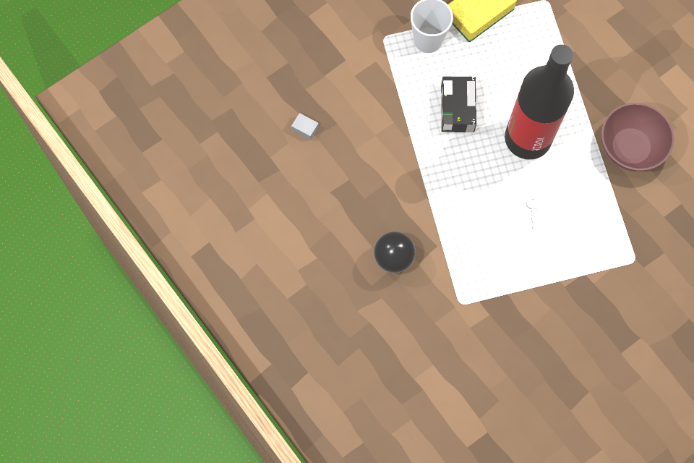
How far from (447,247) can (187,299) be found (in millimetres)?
409

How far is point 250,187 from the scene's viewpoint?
1.881 metres

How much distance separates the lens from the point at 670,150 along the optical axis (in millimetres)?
1856

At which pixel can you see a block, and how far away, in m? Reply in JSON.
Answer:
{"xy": [304, 126], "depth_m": 1.894}

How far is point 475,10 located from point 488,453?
27.83 inches

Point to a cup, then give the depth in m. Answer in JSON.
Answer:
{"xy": [430, 24], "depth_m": 1.951}

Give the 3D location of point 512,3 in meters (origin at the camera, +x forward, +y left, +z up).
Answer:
(1.945, -0.270, 0.370)

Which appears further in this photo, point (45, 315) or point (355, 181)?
point (45, 315)

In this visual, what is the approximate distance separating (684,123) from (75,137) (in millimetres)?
976

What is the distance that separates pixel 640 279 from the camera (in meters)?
1.840

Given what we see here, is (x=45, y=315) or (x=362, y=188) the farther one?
(x=45, y=315)

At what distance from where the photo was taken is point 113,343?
99.03 inches

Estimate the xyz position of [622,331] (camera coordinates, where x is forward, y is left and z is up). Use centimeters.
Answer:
(181.6, -41.9, -15.2)

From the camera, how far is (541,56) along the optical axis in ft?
6.401

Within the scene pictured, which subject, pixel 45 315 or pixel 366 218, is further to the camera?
pixel 45 315

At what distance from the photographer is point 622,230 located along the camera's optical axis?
1.863 meters

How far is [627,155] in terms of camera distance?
6.223ft

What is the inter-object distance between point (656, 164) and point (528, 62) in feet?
0.873

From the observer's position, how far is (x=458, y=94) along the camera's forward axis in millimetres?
1893
